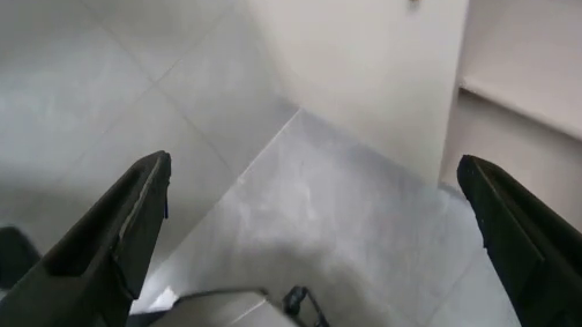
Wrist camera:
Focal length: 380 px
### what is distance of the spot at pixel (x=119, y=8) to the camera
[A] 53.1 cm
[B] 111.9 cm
A

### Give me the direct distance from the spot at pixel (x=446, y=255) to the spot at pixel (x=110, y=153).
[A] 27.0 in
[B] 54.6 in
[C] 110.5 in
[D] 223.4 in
A

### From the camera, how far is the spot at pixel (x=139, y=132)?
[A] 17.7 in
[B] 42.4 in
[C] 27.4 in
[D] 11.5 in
C

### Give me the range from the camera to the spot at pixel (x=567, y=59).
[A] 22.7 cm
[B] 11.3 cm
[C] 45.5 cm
C

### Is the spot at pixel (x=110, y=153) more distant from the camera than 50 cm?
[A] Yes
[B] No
A

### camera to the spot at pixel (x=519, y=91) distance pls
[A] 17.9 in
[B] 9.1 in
A

